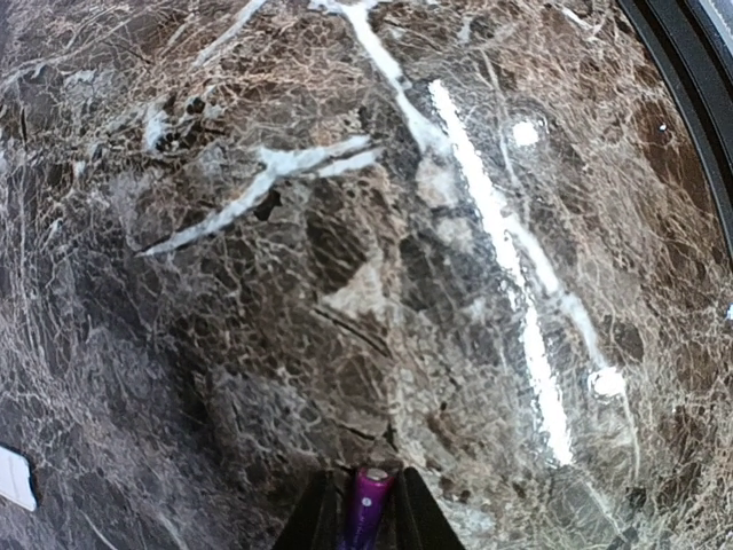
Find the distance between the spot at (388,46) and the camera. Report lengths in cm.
Close to 10.1 cm.
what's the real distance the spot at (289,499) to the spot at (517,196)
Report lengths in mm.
~103 mm
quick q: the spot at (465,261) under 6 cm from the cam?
no
